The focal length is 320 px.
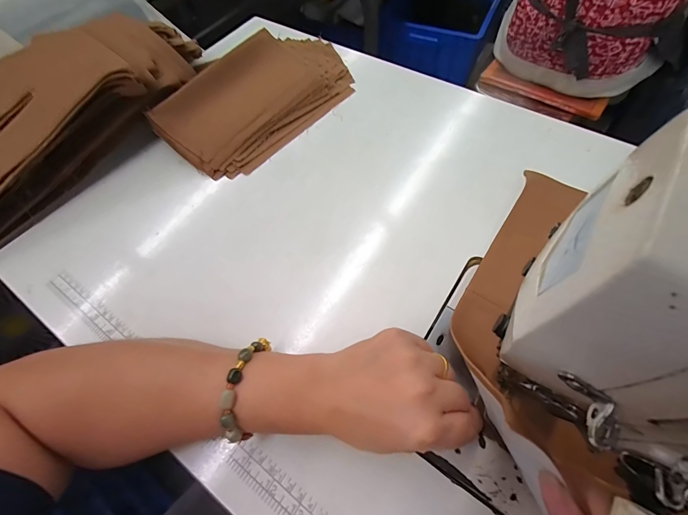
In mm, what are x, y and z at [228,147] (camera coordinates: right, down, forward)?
(-142, -136, 389)

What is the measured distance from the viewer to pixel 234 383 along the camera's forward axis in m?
0.219

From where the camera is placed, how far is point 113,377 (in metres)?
0.218

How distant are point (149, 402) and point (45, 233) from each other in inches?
10.81

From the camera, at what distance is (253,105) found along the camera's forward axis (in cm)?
40.3

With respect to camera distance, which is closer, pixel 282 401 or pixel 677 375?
pixel 677 375

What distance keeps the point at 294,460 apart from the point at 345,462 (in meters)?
0.040

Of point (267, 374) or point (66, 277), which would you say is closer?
point (267, 374)

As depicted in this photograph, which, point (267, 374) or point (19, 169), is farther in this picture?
point (19, 169)

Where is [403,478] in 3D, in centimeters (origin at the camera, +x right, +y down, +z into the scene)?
(4.5, 16.6, 23.7)

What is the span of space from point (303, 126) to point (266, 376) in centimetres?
32.4

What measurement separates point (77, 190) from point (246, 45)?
0.283 meters

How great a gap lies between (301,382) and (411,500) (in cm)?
11.9

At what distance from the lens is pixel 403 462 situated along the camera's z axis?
0.791ft

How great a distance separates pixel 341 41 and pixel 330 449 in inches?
50.67

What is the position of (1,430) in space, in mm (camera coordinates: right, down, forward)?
(-204, 103, 188)

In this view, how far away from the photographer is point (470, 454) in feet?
0.793

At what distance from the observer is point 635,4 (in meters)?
0.636

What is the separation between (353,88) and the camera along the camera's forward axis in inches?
18.00

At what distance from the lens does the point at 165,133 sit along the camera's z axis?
1.285 feet

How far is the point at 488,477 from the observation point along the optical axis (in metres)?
0.234

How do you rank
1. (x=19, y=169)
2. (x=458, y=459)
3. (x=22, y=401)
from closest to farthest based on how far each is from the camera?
(x=22, y=401), (x=458, y=459), (x=19, y=169)

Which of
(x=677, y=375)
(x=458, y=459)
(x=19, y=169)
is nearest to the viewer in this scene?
(x=677, y=375)
